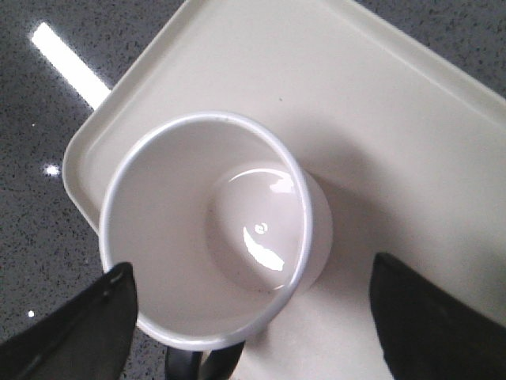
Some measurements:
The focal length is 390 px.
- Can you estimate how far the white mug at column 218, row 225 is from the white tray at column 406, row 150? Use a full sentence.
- From the white tray at column 406, row 150 to the white mug at column 218, row 225 it is 12.0 cm.
